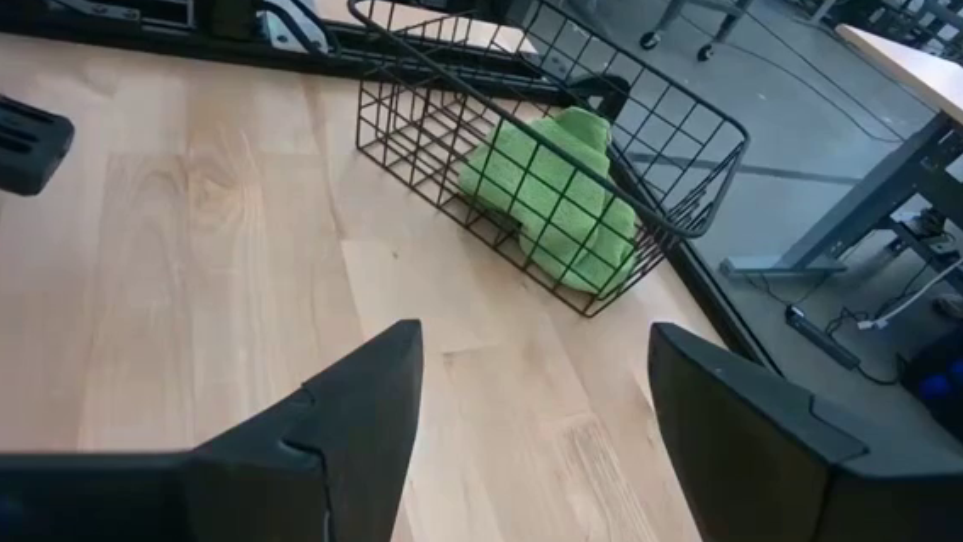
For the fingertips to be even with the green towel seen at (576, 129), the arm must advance 33.3 cm.
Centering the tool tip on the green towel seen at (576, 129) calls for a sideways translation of 5.7 cm right.
